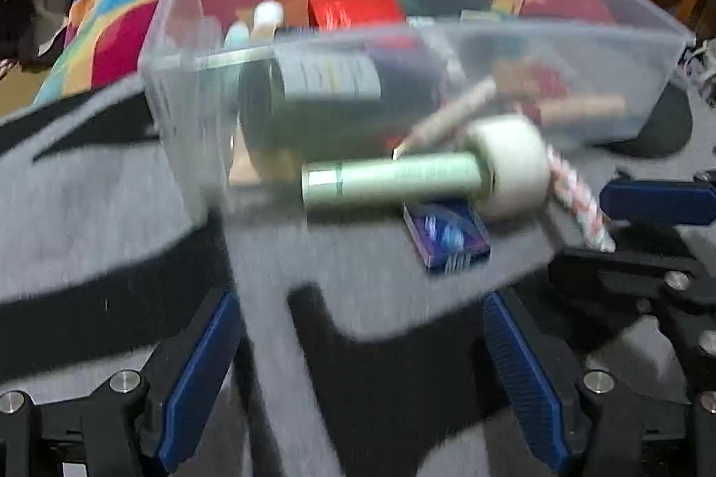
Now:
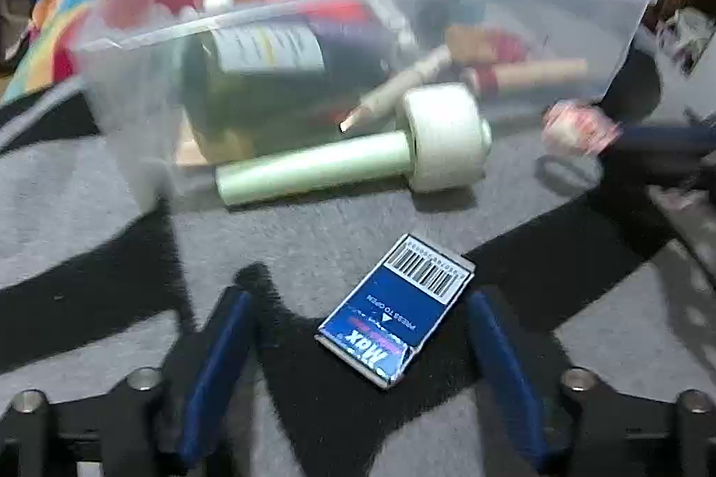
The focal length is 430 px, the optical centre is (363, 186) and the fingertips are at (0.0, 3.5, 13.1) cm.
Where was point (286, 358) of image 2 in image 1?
[335, 376]
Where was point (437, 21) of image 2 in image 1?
[482, 51]
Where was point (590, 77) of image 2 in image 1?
[626, 114]
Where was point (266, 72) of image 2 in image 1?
[326, 98]
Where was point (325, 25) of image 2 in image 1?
[381, 54]
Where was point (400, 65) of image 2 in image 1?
[449, 95]
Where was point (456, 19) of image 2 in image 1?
[502, 52]
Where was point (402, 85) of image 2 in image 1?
[453, 116]
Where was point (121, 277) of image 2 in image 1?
[172, 288]
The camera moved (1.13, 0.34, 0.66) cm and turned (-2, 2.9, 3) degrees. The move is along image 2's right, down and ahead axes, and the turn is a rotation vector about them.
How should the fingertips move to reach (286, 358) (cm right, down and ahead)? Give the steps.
Match in image 1: (335, 376)
Lens distortion: too large to triangulate
Depth by eye ≈ 12.2 cm
Right of the camera ≈ -2.4 cm
Down from the camera ≈ 5.3 cm
From the fingertips = (right, down, depth) − fingertips = (-2.4, 5.3, 12.2) − (0.0, 3.5, 13.1) = (-2.4, 1.8, -0.9) cm
Between the fingers? maybe
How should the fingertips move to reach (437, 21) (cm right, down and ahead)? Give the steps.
Match in image 1: (482, 51)
Lens distortion: too large to triangulate
Depth by eye ≈ 14.3 cm
Right of the camera ≈ 2.6 cm
Down from the camera ≈ -5.8 cm
From the fingertips = (right, down, depth) − fingertips = (2.6, -5.8, 14.3) − (0.0, 3.5, 13.1) = (2.6, -9.3, 1.2) cm
Between the fingers? no
